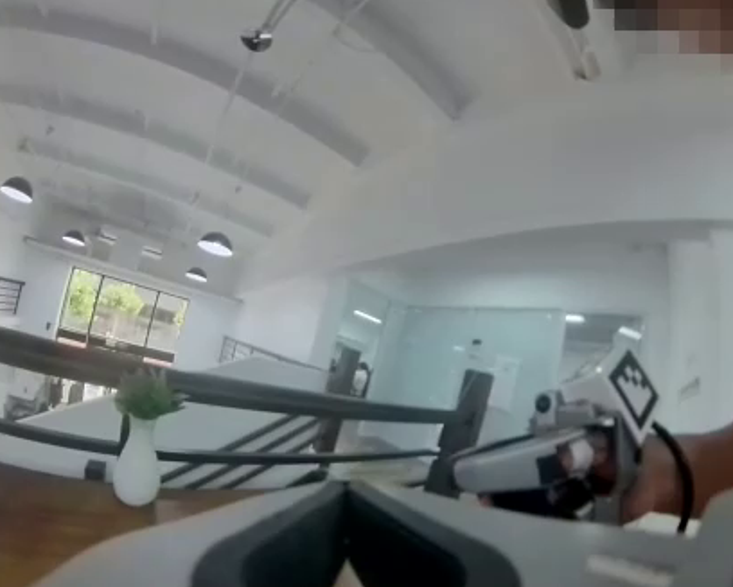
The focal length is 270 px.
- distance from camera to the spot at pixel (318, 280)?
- That's 403.3 cm.
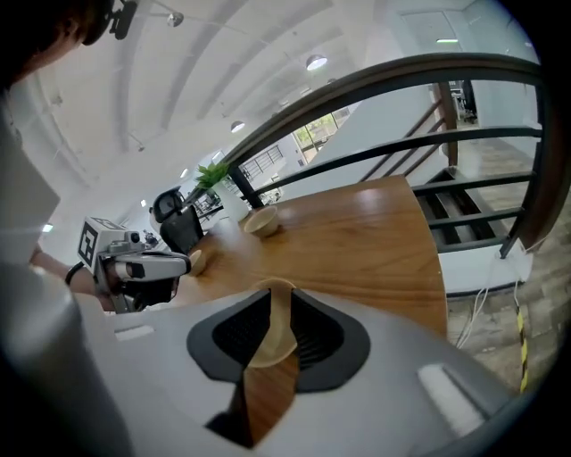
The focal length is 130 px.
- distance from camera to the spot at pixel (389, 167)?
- That's 137.4 cm.
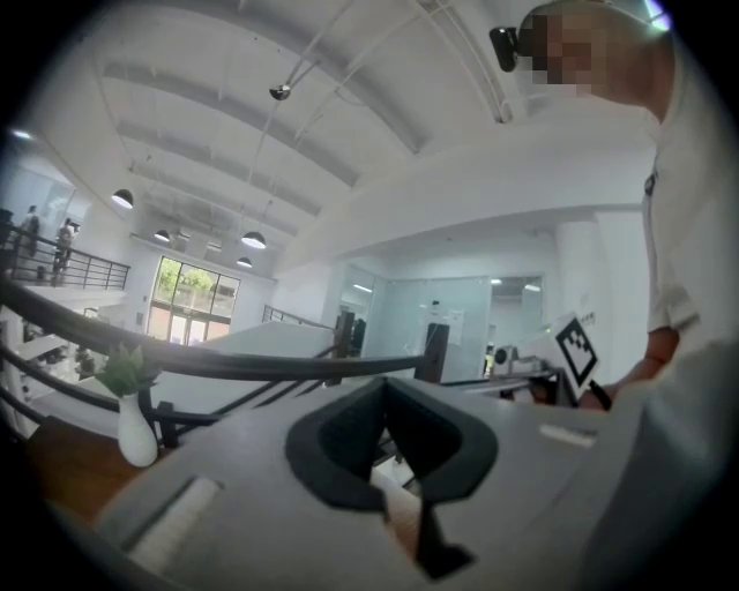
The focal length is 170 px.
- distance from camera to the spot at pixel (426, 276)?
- That's 385.4 cm.
